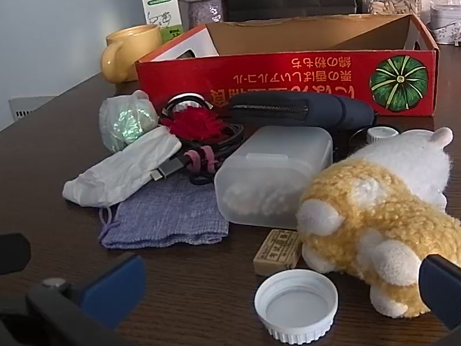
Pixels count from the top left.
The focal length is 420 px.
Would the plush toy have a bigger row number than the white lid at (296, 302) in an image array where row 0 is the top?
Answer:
no
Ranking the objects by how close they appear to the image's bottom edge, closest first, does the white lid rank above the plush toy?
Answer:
yes
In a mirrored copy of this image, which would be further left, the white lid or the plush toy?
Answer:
the plush toy
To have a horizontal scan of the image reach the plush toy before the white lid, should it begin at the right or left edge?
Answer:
right
